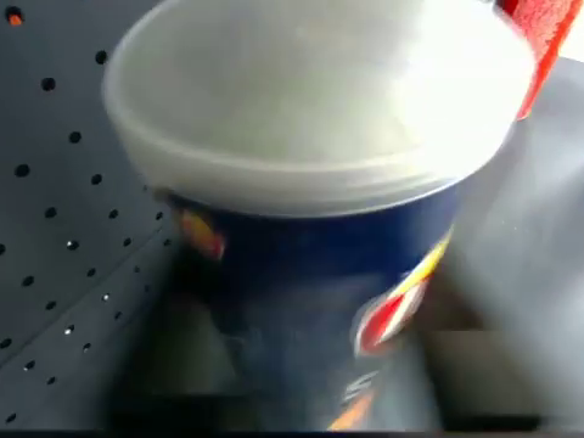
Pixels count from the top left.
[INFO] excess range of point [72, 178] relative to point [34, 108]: 2.6 cm
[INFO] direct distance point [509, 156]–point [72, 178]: 35.6 cm
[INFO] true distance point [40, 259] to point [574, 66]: 56.3 cm
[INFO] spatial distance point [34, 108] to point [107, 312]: 13.3 cm
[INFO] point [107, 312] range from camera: 23.6 cm
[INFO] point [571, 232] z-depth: 30.9 cm
